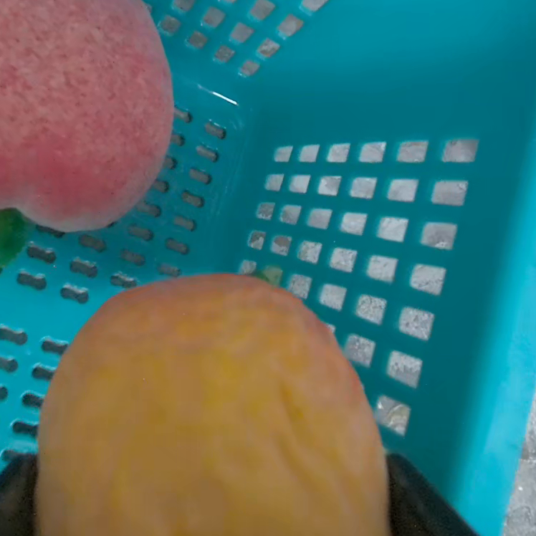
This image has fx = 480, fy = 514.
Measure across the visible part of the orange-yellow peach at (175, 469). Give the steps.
Physical span ≈ 5.8 cm
Opposite edges: (38, 469), (385, 469)
Apparent span = 385 - 38 = 347 px
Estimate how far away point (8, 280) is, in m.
0.162
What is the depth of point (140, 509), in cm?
7.1
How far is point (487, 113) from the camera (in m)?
0.118
